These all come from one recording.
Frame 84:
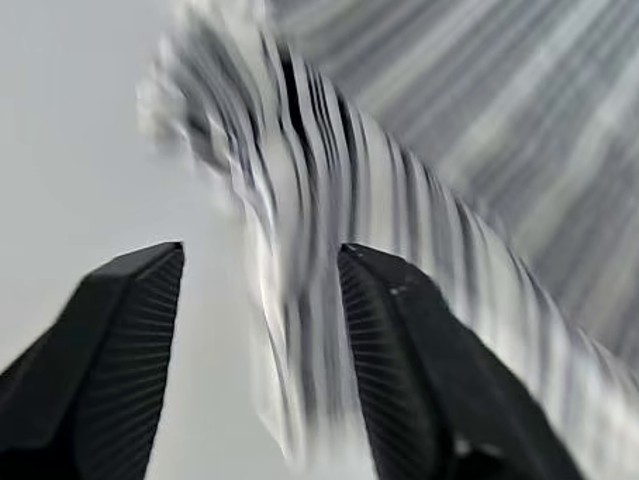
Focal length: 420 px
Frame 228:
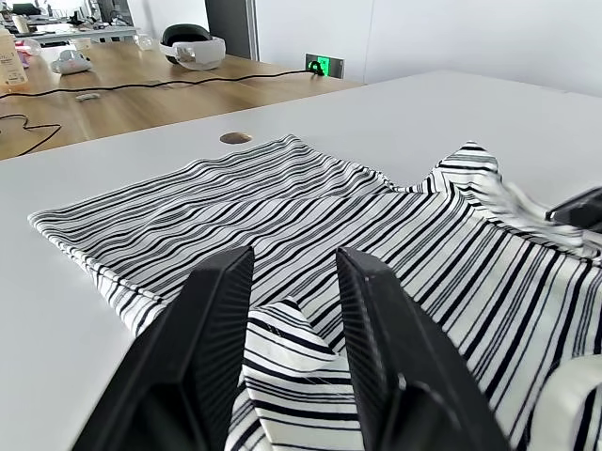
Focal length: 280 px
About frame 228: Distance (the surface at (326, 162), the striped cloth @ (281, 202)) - 0.109 meters
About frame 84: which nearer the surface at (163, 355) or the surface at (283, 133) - the surface at (163, 355)
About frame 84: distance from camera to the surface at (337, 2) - 0.175 meters
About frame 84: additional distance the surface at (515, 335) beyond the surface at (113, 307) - 0.092 meters
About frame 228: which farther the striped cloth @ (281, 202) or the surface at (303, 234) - the striped cloth @ (281, 202)
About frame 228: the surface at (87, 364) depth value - 0.165 meters
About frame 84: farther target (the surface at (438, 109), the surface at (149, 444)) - the surface at (438, 109)
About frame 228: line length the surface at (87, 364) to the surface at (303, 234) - 0.173 meters
